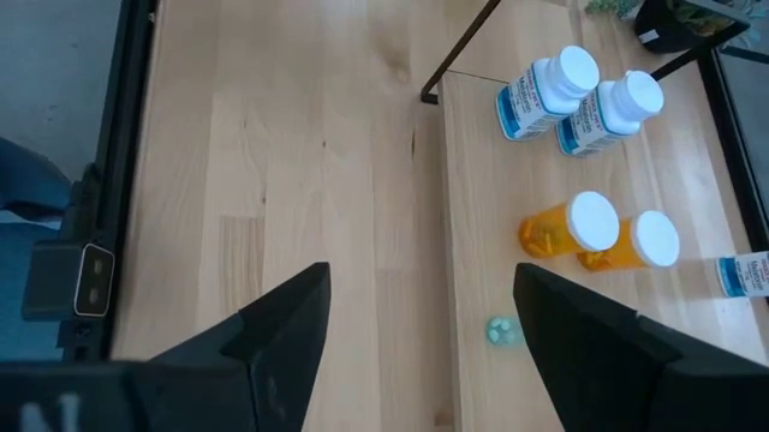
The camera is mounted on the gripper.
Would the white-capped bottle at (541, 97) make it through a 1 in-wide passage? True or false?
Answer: false
